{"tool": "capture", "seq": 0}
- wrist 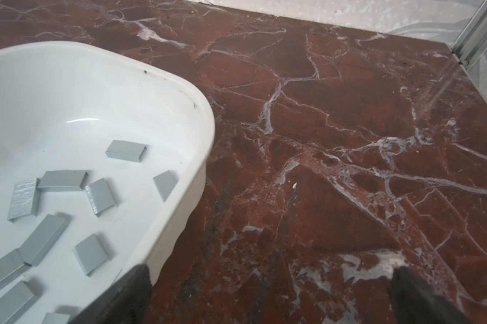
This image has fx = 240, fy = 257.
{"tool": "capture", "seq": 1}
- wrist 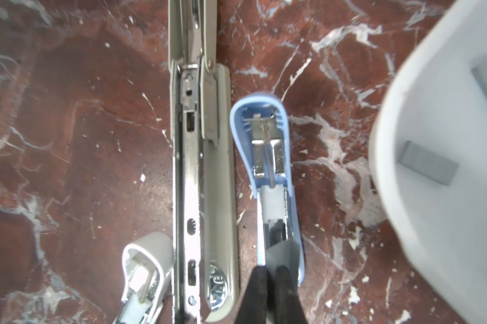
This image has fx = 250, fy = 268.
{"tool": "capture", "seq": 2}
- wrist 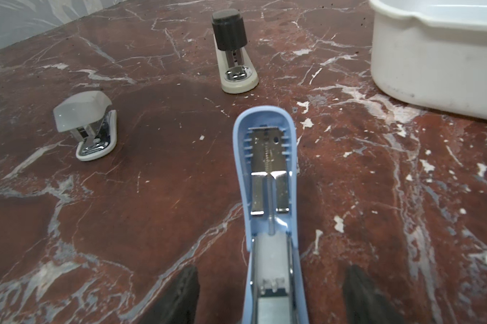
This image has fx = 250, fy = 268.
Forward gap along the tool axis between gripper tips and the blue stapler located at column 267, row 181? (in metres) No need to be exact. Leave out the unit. 0.03
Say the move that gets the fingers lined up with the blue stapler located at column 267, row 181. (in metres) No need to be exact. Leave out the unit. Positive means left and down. [0.00, -0.02]
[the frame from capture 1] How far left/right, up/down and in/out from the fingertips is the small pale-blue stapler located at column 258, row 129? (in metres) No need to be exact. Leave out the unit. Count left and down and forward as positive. [0.00, -0.04, 0.05]
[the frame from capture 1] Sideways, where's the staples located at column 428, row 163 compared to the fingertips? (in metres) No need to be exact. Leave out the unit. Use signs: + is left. -0.09
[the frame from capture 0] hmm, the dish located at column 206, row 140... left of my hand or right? left
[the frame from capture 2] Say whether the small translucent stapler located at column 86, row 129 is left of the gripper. Yes
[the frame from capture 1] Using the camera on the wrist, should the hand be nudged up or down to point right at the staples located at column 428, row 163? up
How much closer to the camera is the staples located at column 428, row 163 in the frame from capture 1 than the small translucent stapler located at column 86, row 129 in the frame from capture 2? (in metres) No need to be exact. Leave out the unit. 0.05
